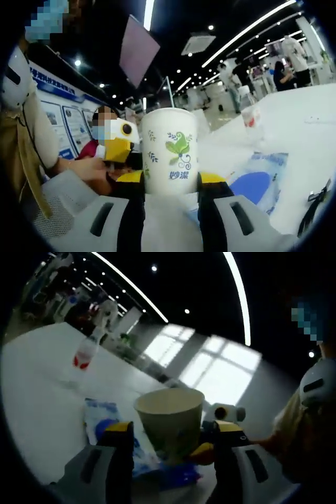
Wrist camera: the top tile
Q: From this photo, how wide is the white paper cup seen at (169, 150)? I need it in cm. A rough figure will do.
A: 5
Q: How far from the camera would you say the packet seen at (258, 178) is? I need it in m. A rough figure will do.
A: 0.14
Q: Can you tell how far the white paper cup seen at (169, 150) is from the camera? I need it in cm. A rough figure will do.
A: 9
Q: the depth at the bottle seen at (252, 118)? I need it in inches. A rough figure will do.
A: 9
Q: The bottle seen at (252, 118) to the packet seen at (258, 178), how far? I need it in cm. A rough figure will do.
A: 16
